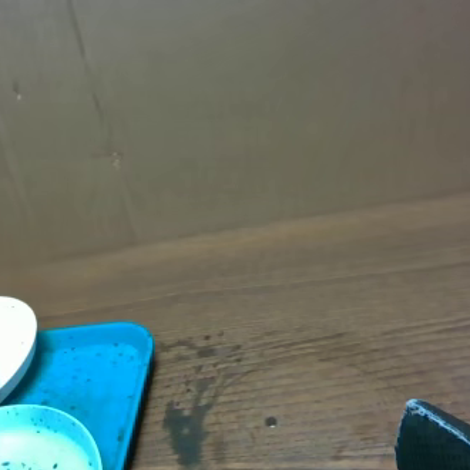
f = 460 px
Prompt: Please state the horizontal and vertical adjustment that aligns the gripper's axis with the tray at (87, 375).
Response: You'd move 7.8 centimetres to the left and 19.6 centimetres down.

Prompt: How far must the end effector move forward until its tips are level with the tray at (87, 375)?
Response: 25.5 centimetres in the pointing direction.

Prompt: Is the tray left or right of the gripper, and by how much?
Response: It's 7.8 centimetres to the left.

